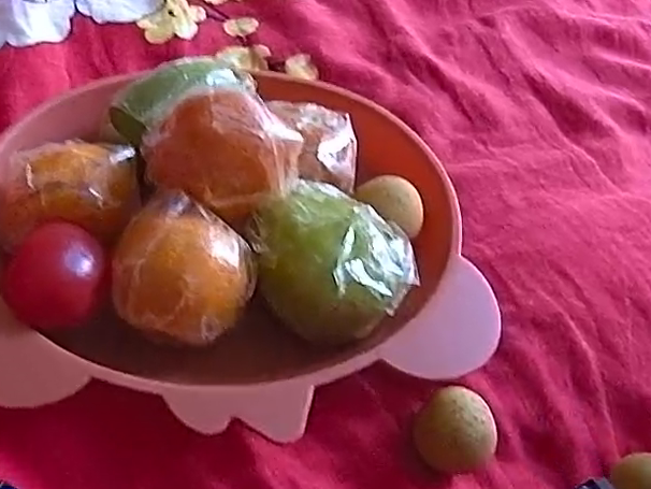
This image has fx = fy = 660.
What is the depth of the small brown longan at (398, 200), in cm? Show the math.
True span: about 2.2 cm
Edge pixels: (371, 179), (424, 221)
Apparent span = sqrt((424 - 371)^2 + (221 - 179)^2) = 68 px
Distance from the camera = focal length * true span / apparent span = 660 * 2.2 / 68 = 21.4 cm
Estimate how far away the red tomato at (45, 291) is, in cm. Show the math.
True span: about 3.0 cm
Edge pixels: (19, 321), (93, 237)
Apparent span = sqrt((93 - 19)^2 + (321 - 237)^2) = 112 px
Distance from the camera = focal length * true span / apparent span = 660 * 3.0 / 112 = 17.7 cm
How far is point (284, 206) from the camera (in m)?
0.189
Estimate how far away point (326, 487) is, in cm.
17.0
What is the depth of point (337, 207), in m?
0.189
